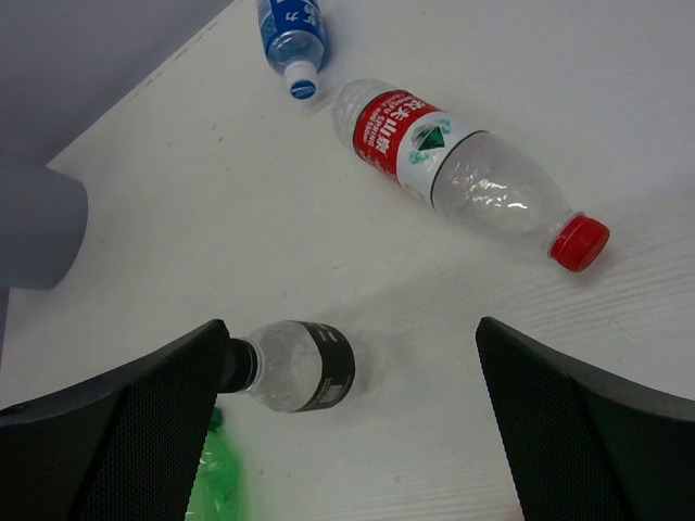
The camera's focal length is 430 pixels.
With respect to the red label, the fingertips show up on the left side of the frame.
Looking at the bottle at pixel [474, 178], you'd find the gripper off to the left in this shot.
